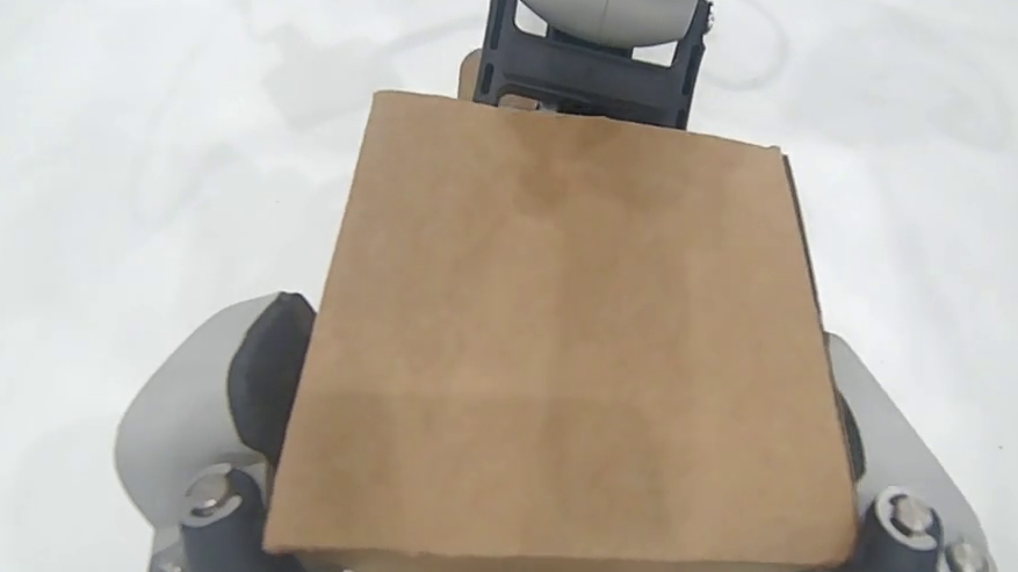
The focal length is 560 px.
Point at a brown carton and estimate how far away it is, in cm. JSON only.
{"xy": [565, 368], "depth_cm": 8.4}
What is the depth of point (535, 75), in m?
0.122
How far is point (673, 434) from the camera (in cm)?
8.2
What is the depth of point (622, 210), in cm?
9.8
